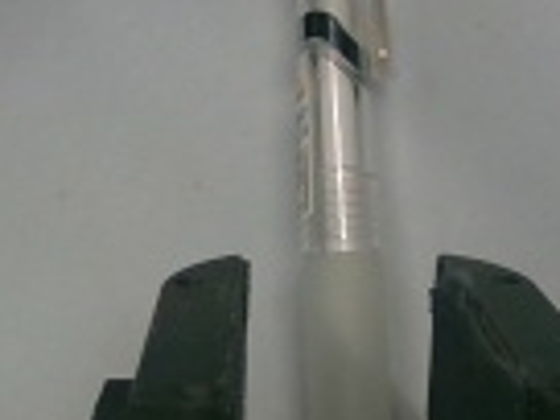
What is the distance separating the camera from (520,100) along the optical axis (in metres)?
0.14

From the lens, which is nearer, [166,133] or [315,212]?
[315,212]

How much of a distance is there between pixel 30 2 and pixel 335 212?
0.08 m

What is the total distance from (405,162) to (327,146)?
0.045 feet

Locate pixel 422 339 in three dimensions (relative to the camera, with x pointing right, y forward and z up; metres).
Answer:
(0.017, 0.107, -0.016)

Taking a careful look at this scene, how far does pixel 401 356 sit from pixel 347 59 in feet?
0.18

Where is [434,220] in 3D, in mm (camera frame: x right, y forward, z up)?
(23, 134, -2)

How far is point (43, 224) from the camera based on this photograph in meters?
0.14

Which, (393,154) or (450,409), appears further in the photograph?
(393,154)

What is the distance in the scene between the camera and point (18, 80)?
15.8 cm

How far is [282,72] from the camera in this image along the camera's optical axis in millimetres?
151

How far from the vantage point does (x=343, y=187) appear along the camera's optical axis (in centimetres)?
12.3

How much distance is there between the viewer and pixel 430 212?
0.441 ft

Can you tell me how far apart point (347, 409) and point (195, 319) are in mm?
22

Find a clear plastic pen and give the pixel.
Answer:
(339, 199)

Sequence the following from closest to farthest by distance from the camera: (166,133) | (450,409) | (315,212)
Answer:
1. (450,409)
2. (315,212)
3. (166,133)

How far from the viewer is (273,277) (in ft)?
0.41

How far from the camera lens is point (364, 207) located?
0.408ft
